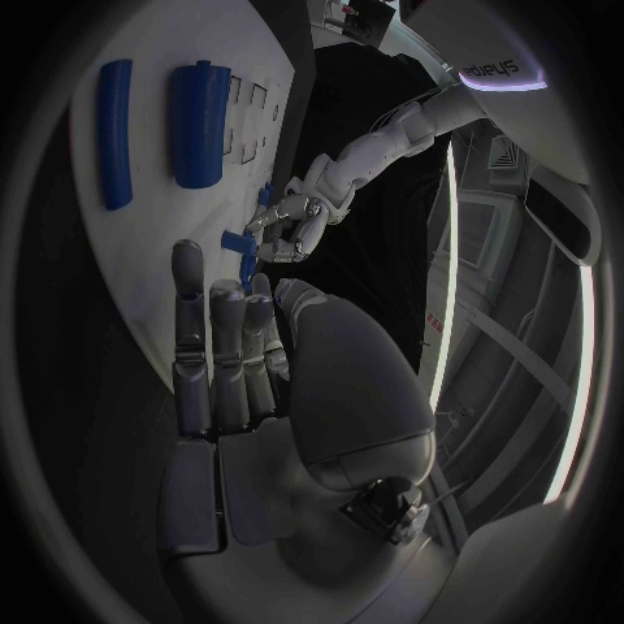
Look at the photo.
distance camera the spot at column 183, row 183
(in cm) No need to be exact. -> 9
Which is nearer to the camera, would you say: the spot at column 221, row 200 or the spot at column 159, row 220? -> spot at column 159, row 220
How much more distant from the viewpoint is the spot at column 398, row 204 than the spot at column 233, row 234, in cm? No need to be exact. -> 85
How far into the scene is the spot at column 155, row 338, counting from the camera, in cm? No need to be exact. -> 11
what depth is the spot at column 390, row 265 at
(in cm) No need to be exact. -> 105
